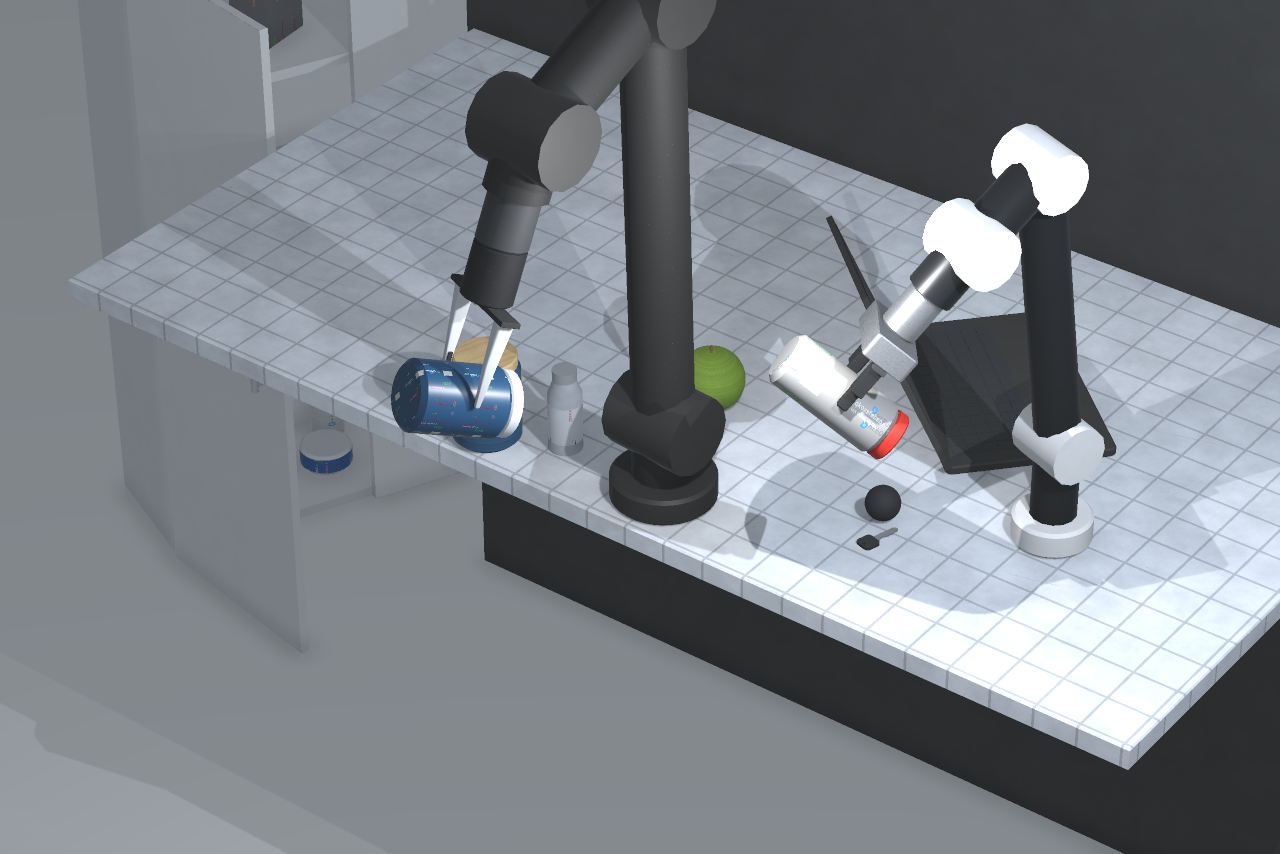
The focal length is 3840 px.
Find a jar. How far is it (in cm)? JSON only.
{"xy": [452, 400], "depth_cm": 409.7}
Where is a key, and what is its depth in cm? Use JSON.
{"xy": [874, 540], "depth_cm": 444.1}
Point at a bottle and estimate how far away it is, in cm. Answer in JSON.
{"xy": [565, 411], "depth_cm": 455.0}
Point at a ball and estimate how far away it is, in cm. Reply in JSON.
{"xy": [882, 502], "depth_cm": 445.0}
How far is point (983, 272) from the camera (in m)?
4.053
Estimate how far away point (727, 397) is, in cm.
462.5
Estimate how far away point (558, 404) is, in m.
4.546
